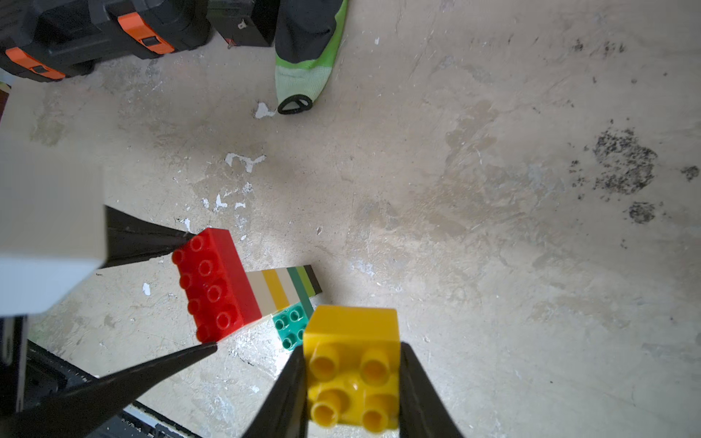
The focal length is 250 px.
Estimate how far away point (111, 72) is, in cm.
40.4
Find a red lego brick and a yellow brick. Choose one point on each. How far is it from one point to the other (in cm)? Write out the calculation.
Red lego brick: pixel (222, 304), depth ≈ 15.1 cm
Yellow brick: pixel (351, 336), depth ≈ 7.9 cm
Offset in the image plane ≈ 7.9 cm
Depth offset = 15.1 − 7.9 = 7.2 cm
Distance = √(offset in the image plane² + depth offset²) = √(7.9² + 7.2²) = 10.7 cm
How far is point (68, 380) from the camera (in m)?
0.345
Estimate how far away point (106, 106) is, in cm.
39.8
